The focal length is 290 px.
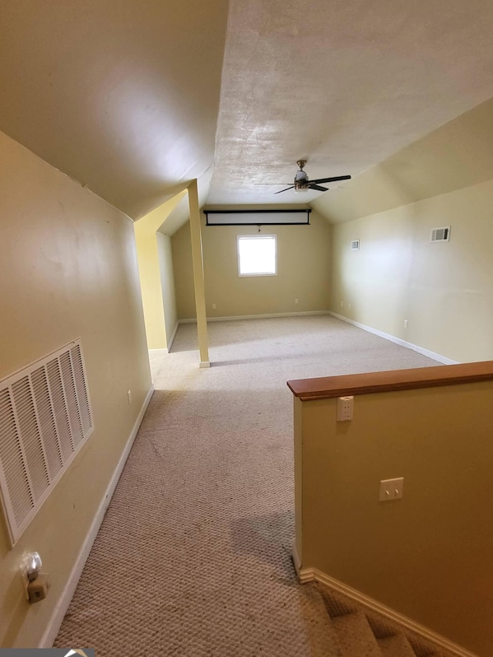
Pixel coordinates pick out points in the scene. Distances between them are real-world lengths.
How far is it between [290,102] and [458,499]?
2735 mm

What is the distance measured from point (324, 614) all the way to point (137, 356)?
228cm

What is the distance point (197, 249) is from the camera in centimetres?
351

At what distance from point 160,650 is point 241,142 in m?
3.63

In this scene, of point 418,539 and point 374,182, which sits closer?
point 418,539

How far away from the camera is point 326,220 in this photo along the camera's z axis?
679 centimetres

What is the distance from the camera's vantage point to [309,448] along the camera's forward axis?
3.76ft

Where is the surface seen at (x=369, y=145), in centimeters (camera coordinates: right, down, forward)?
(133, -196, 313)

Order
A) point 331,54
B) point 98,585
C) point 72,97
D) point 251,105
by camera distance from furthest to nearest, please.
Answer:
point 251,105 > point 331,54 > point 98,585 > point 72,97

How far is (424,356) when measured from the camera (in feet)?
13.2

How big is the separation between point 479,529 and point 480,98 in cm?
288

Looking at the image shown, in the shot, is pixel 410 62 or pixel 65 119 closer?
pixel 65 119

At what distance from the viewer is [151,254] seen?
422 centimetres

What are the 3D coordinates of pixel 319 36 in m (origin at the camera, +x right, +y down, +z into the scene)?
(0.38, -1.52, 1.54)

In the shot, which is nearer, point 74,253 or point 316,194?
point 74,253

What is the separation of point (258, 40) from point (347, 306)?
17.4ft

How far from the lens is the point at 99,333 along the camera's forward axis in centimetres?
180

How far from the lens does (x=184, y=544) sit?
4.72 ft

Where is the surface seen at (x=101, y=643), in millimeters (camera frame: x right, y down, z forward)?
(-524, 1142, 1056)

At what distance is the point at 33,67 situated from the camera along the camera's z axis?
87 cm

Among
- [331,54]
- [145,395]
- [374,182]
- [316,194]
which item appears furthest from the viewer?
[316,194]

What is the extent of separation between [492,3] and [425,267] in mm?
3064

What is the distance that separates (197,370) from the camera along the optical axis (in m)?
3.90
